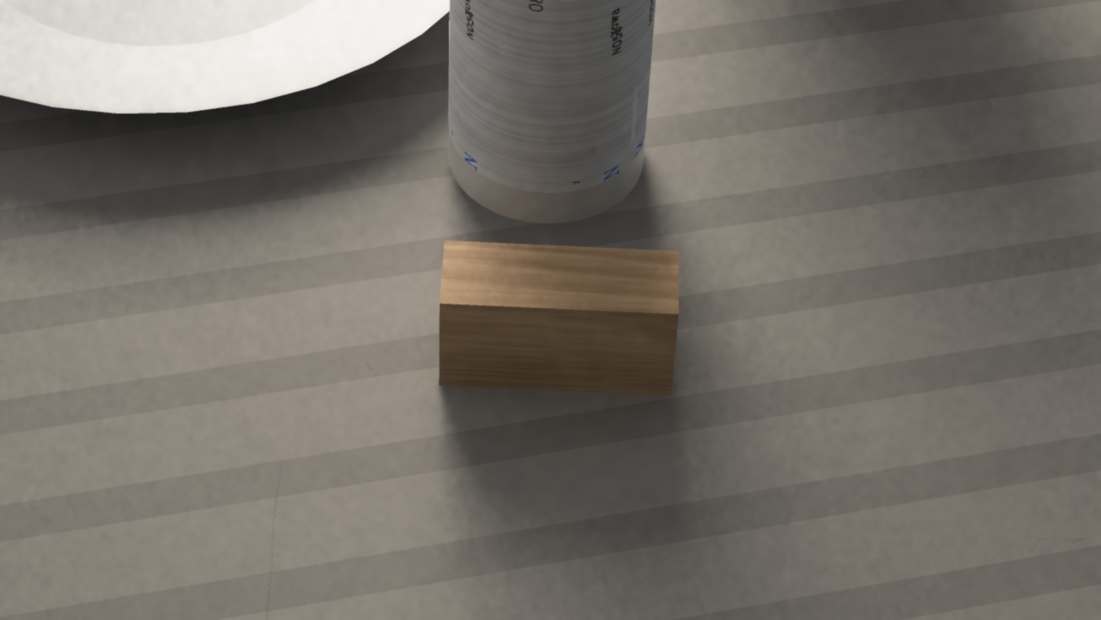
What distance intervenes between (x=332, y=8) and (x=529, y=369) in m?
0.197

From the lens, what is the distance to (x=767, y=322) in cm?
98.2

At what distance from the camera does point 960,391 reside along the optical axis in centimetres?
96.3

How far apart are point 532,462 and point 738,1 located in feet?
0.801

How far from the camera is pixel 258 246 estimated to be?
99.9 cm

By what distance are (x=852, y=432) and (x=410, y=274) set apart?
0.162 metres

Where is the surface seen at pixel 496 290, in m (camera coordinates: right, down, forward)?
(-0.017, -0.006, 0.934)

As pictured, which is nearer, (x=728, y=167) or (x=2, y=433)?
(x=2, y=433)

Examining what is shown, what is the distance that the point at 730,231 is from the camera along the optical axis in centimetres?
101.2

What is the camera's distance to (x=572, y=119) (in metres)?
0.977

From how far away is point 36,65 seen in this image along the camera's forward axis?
1040 mm

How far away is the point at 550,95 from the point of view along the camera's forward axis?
968mm

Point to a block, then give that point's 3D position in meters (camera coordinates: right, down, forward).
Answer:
(558, 318), at (0.003, 0.003, 0.932)

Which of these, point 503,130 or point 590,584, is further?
point 503,130

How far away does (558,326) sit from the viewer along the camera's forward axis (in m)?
0.935

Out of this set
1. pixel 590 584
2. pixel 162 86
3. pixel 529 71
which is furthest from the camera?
pixel 162 86

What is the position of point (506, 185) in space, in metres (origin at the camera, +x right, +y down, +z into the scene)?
(-0.015, -0.043, 1.002)

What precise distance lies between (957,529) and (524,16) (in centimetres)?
21.7
